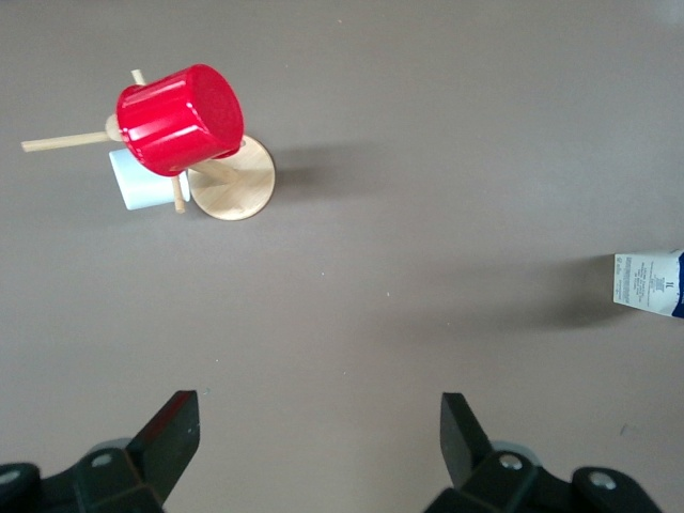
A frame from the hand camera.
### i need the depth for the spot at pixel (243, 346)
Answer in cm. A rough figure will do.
62 cm

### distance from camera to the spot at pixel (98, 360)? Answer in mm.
623 mm

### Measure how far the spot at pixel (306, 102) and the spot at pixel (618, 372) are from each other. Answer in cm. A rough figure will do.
60 cm

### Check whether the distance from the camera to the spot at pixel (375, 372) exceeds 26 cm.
yes

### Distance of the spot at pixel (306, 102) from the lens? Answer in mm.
590 mm

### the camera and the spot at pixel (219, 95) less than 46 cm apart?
yes

